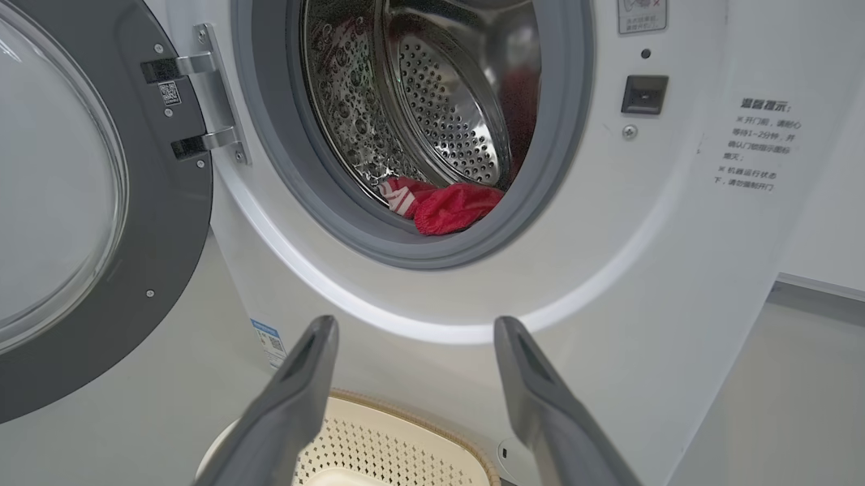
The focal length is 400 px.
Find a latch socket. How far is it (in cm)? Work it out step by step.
Pixel: (643, 94)
Endpoints: (624, 93), (664, 96)
Span in pixels = sqrt((664 - 624)**2 + (96 - 93)**2) = 40 px
Physical span ~ 2.1 cm
Depth = focal length * physical span / span in pixels = 400 * 2.1 / 40 = 21.0 cm
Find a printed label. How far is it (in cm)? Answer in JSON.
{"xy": [761, 141], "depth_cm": 19.1}
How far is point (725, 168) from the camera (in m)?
0.205
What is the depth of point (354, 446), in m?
0.511
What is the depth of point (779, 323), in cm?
70.3
